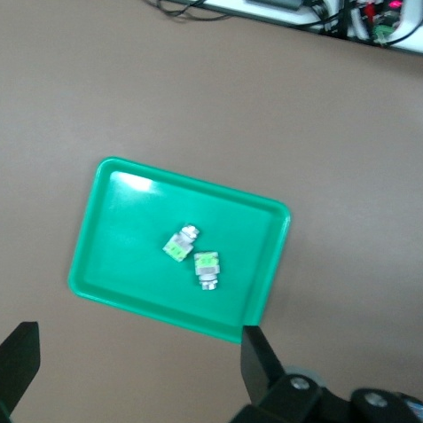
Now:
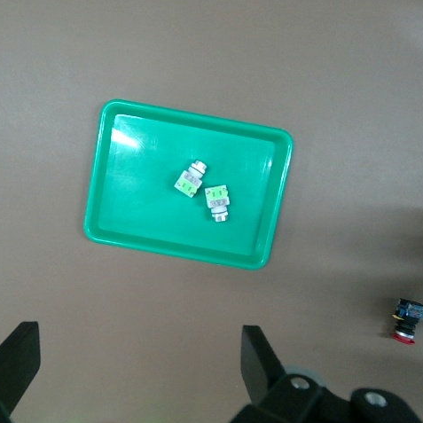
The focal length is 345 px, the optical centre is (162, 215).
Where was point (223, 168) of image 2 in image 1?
[216, 234]
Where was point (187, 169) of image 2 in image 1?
[178, 233]
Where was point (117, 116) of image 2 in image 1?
[113, 173]
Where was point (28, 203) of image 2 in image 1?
[17, 249]
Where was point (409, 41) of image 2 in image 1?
[417, 124]
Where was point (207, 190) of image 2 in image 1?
[197, 255]
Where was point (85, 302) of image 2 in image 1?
[62, 356]
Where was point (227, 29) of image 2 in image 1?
[231, 97]
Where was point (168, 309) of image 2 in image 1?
[146, 373]
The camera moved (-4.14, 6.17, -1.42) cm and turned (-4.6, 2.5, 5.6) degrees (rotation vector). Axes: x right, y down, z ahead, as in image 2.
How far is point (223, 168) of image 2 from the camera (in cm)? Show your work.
Same point in image 1: (216, 234)
Lens distortion: small
With the camera's turn undone = (216, 234) rotated by (4.6, -2.5, -5.6) degrees = (201, 202)
Parallax in y = 202 - 168 = 34 px
Pixels from centre = 202 - 215 = -13 px
Depth = (focal length × move down - pixels from centre × move ahead) / parallax = (345 × 6.17 - (-13) × (-1.42)) / 34 = (2128.65 - 18.46) / 34 = 2110.19 / 34 = 62.1 cm
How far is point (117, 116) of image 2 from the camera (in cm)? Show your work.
Same point in image 1: (113, 173)
Lens distortion: small
With the camera's turn undone = (113, 173) rotated by (4.6, -2.5, -5.6) degrees = (92, 150)
Parallax in y = 150 - 116 = 34 px
Pixels from centre = 150 - 215 = -65 px
Depth = (focal length × move down - pixels from centre × move ahead) / parallax = (345 × 6.17 - (-65) × (-1.42)) / 34 = (2128.65 - 92.3) / 34 = 2036.35 / 34 = 59.9 cm
